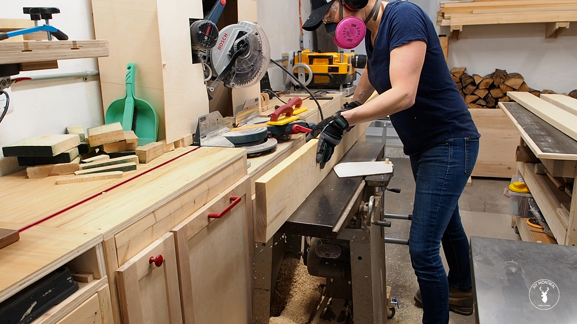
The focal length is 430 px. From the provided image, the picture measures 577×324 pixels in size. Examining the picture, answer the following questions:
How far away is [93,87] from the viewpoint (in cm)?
154

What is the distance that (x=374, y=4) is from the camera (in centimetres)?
163

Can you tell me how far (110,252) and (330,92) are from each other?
2.57m

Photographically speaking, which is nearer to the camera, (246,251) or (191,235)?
(191,235)

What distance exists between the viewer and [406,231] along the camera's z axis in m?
3.08

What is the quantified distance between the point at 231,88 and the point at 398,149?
3.21 m

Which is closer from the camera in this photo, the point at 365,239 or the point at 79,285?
the point at 79,285

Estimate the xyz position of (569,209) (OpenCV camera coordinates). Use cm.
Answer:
(132, 22, 201)

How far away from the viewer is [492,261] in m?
1.03

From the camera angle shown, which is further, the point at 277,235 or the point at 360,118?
the point at 277,235

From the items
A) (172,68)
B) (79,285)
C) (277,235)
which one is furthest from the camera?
(277,235)

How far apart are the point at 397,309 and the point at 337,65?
1863 mm

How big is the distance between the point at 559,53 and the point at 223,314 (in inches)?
172

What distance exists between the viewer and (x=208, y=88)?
1775 millimetres

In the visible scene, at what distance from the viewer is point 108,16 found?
4.90 feet

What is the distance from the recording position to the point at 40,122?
1.33 m

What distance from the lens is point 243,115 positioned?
200cm

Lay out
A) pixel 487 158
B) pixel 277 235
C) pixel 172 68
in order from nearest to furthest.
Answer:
pixel 172 68 < pixel 277 235 < pixel 487 158

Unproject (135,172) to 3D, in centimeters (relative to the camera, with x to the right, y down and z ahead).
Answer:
(-45, 3, 124)

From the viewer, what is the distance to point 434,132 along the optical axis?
170 centimetres

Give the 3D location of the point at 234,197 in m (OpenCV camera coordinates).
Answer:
(-0.17, 0.11, 1.36)

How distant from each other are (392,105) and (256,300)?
0.91 meters

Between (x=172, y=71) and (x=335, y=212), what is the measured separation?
0.76m
